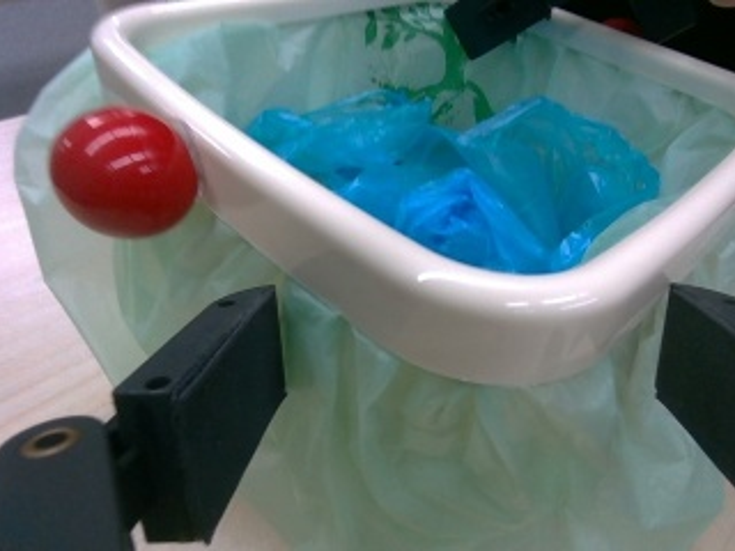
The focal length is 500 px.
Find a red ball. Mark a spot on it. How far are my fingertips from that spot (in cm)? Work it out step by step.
Where the fingertips would meet: pixel (477, 304), depth ≈ 11.2 cm
Red ball: pixel (122, 173), depth ≈ 9.3 cm
Forward = object depth - fingertip depth = 9.3 - 11.2 = -1.9 cm
Right of the fingertips ≈ -6.9 cm
Down from the fingertips ≈ -2.6 cm
Distance = √(forward² + right² + down²) = √((-1.9)² + (-6.9)² + (-2.6)²) = 7.6 cm
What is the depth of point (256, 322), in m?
0.09
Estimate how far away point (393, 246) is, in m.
0.08
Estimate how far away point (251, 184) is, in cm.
8.8
